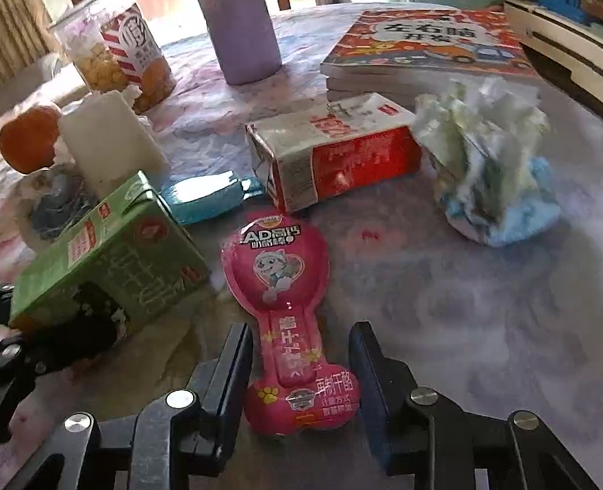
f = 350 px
The spot at pixel (90, 366) lies at roughly 5 inches from the camera.
From the viewpoint of this photo, the spot at pixel (397, 264) is 5 inches away.
The z-distance from the camera to the spot at pixel (33, 72) is 53 inches.
From the viewpoint of this photo, the spot at pixel (210, 142) is 9 inches away.
The camera's distance to the spot at pixel (460, 99) comes out to 5 inches.
From where the picture was taken, the spot at pixel (303, 229) is about 5 inches away.
In this image, the depth of the spot at pixel (524, 174) is roughly 4 inches.
